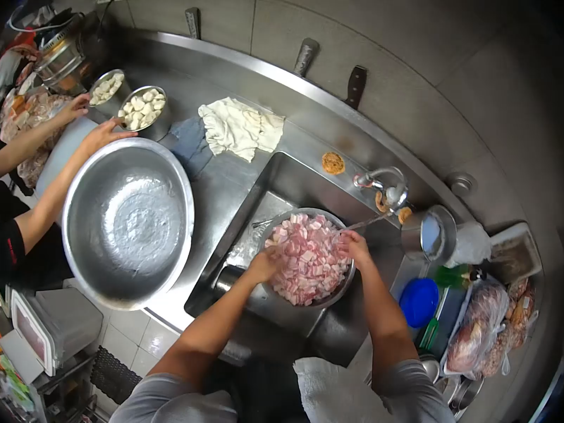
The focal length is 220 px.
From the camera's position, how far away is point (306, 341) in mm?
818

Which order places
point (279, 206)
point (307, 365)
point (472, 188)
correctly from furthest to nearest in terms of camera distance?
1. point (279, 206)
2. point (472, 188)
3. point (307, 365)

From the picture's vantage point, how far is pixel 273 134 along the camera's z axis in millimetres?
600

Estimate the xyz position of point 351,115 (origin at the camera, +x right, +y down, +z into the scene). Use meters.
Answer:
(0.170, -0.233, 0.473)

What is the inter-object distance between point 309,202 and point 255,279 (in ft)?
1.528

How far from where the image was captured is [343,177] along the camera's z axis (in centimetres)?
61.7

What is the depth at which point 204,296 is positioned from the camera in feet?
2.379

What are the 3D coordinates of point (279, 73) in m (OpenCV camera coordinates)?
(-0.005, -0.340, 0.460)

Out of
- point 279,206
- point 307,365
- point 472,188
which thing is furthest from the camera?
point 279,206

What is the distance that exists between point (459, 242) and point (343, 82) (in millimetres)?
561

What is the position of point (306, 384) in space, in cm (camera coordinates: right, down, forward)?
(3.1, 21.2, 20.4)

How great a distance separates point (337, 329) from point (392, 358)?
0.561m

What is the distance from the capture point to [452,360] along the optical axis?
15.26 inches

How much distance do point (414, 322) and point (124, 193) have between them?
97.3cm

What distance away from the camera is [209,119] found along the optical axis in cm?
54.1

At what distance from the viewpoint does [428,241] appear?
545 millimetres

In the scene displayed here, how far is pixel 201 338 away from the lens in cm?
35.3

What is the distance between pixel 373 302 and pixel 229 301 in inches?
13.38

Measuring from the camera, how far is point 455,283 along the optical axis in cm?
53.4

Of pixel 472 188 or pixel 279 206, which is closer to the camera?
pixel 472 188

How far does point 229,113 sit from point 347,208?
0.575 meters
